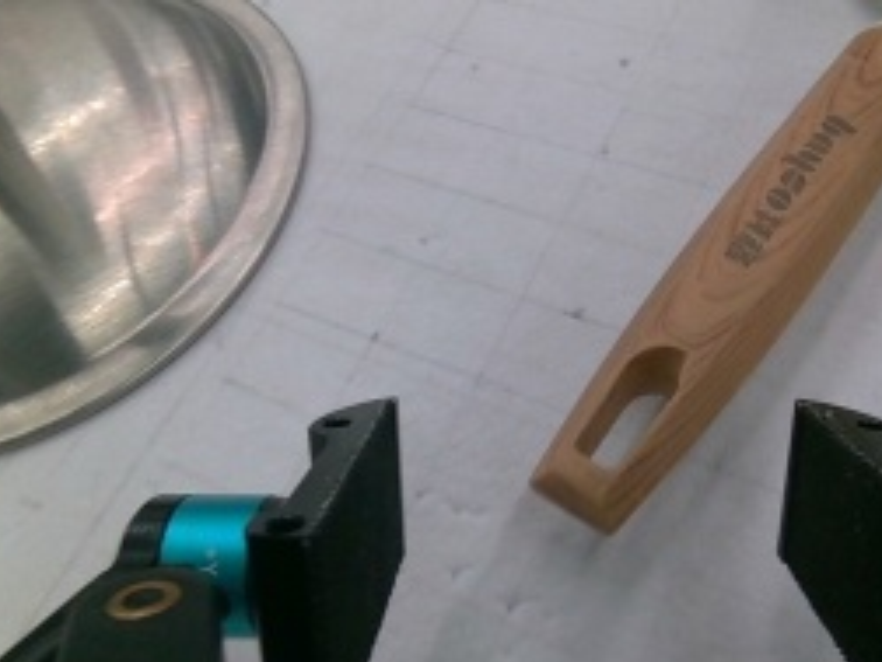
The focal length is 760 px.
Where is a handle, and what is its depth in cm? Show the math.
Position in the image: (761, 264)
Opposite edges: (699, 231), (799, 307)
Apparent span = sqrt((799 - 699)^2 + (307 - 231)^2) = 126 px
Physical span ≈ 2.1 cm
Distance from the camera = focal length * physical span / apparent span = 760 * 2.1 / 126 = 12.7 cm
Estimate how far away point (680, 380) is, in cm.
11.9
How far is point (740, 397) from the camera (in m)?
0.137
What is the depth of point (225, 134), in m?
0.173
